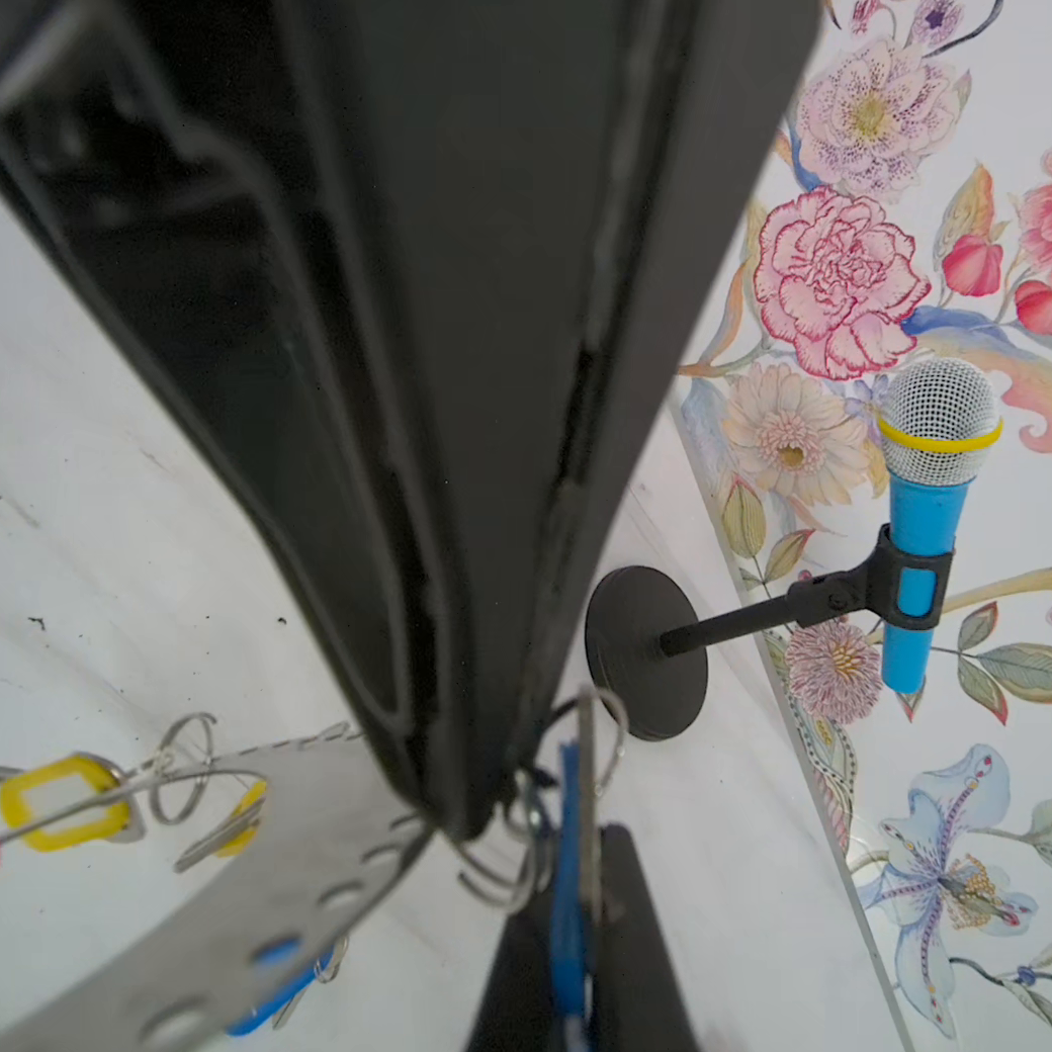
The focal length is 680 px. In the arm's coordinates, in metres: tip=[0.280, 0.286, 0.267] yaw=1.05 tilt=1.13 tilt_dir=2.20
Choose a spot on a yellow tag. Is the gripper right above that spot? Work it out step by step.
Yellow tag: at (41, 792)
Where the gripper would land: (124, 873)
Offset right in the picture ≈ -0.034 m
Offset up in the picture ≈ 0.025 m
Picture right, in the arm's axes = (cos(yaw), sin(yaw)) = (cos(1.05), sin(1.05)) = (0.498, 0.867)
Picture up, in the arm's axes = (-sin(yaw), cos(yaw)) = (-0.867, 0.498)
Move = offset right × picture right + offset up × picture up = -0.034 × (0.498, 0.867) + 0.025 × (-0.867, 0.498) = (-0.039, -0.017) m
Target = tip + move = (0.280, 0.286) + (-0.039, -0.017) = (0.241, 0.269) m
Length of the move = √((-0.039)² + (-0.017)²) = 0.043 m
Lined up (within 0.02 m)? 0.043 ≥ 0.02, so no
